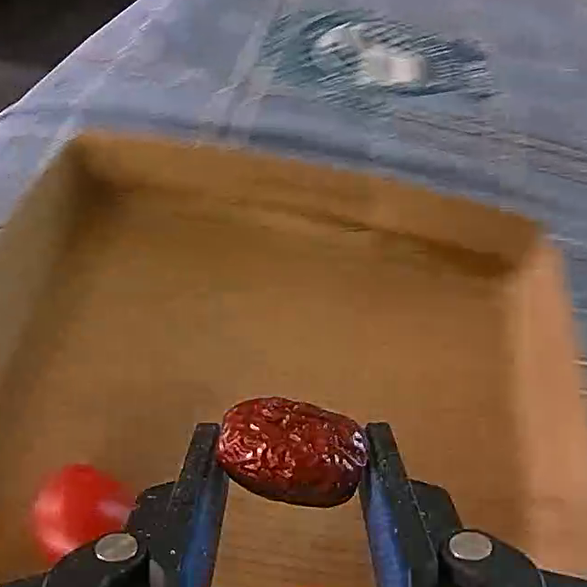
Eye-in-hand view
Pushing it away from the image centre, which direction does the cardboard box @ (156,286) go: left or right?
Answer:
left
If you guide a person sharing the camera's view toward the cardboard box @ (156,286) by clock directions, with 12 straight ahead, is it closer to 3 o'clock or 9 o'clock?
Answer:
9 o'clock
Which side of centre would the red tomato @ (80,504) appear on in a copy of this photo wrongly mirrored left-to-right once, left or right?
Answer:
right
